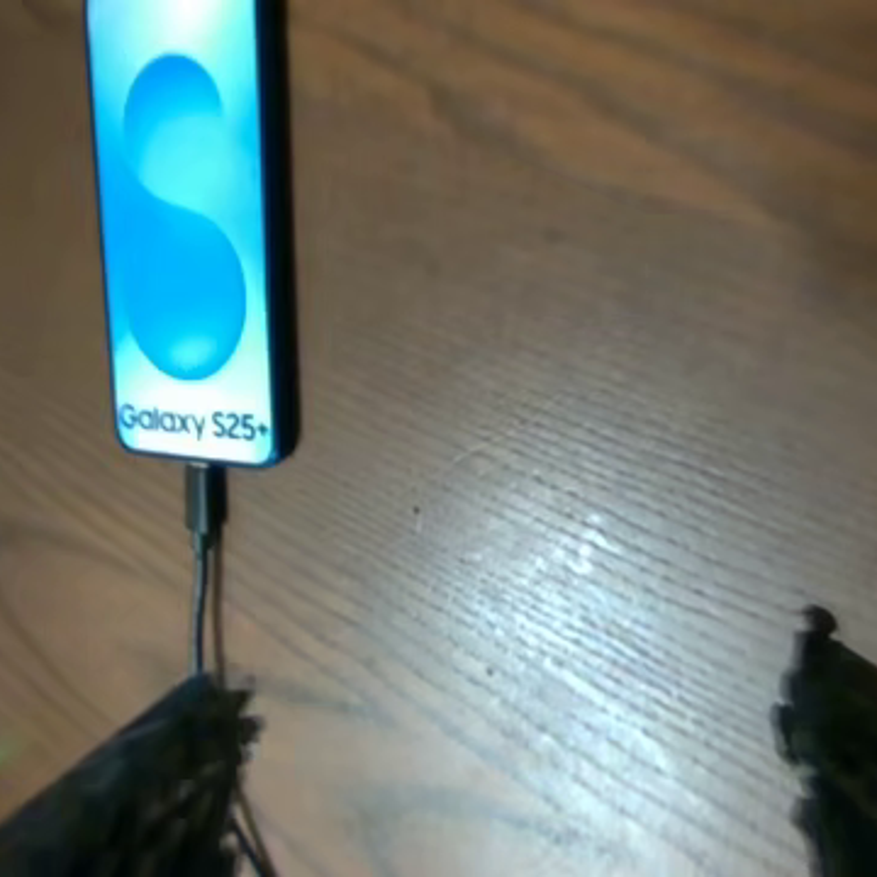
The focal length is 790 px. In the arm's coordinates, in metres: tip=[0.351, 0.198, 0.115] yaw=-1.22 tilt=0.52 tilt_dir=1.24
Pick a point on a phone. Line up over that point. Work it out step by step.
Phone: at (188, 84)
Spot straight below the gripper: (678, 522)
Error right in the image: about -0.150 m
Error up in the image: about 0.124 m
Image right, in the arm's axes = (cos(yaw), sin(yaw)) = (cos(-1.22), sin(-1.22)) = (0.344, -0.939)
Image up, in the arm's axes = (-sin(yaw), cos(yaw)) = (0.939, 0.344)
Move = error right * image right + error up * image up = -0.150 * (0.344, -0.939) + 0.124 * (0.939, 0.344) = (0.065, 0.184) m
Target = tip + move = (0.351, 0.198) + (0.065, 0.184) = (0.416, 0.382) m
Length of the move = sqrt(0.065^2 + 0.184^2) = 0.195 m
Lined up before moving (within 0.02 m)? 0.195 >= 0.02, so no
